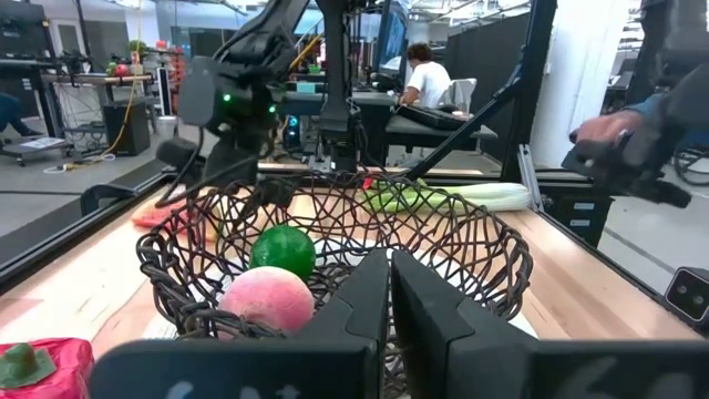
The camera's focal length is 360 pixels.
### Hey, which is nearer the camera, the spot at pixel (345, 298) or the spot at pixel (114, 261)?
the spot at pixel (345, 298)

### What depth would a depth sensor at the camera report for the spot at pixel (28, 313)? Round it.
37 cm

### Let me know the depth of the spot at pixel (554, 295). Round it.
45 cm

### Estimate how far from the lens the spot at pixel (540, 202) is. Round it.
73 cm

